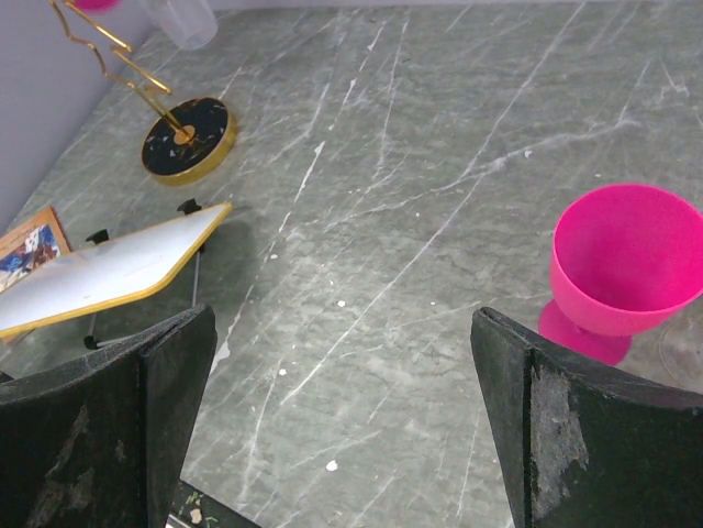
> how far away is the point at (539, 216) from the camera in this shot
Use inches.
17.5 inches
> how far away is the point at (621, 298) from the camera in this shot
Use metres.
0.324 metres
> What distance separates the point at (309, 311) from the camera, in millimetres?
471 millimetres
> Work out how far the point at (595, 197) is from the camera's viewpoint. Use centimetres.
26.6 centimetres
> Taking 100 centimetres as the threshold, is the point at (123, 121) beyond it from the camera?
Nope
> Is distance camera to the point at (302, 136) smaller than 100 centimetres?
Yep
